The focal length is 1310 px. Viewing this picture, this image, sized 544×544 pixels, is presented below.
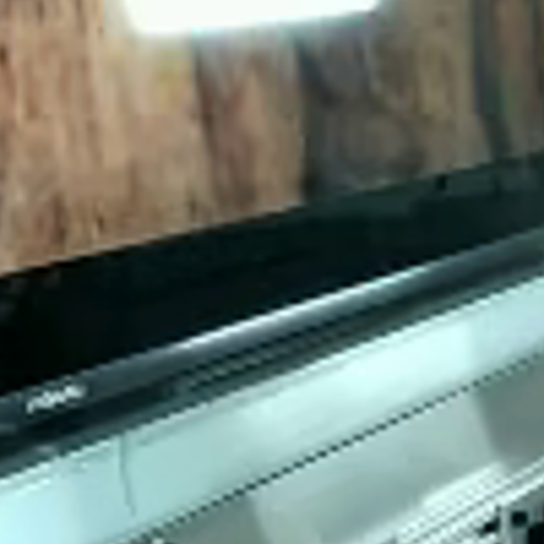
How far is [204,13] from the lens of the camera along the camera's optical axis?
0.54 metres

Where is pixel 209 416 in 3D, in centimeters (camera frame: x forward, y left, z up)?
(52.0, 2.5, -5.7)

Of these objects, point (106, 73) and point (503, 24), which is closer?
point (106, 73)

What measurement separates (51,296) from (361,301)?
18.7cm

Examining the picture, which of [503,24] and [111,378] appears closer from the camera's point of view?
[111,378]

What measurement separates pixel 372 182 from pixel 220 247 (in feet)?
0.36

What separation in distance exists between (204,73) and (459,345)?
20.7cm

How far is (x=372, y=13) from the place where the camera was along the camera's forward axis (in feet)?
2.07

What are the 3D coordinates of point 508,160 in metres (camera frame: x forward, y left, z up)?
(0.714, -0.124, 0.058)

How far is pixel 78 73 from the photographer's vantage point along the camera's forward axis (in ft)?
1.59

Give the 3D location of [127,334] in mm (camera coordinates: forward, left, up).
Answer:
(498, 55, -24)

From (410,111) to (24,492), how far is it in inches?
11.63

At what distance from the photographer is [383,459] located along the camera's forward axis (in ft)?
1.98

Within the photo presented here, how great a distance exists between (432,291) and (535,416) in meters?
0.11

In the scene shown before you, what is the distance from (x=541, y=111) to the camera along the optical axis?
29.17 inches

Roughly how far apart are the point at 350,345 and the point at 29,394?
183mm

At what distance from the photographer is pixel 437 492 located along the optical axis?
2.076ft

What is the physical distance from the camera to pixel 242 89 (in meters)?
0.56

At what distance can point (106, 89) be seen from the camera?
1.628 ft

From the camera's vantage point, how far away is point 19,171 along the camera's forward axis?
1.513ft
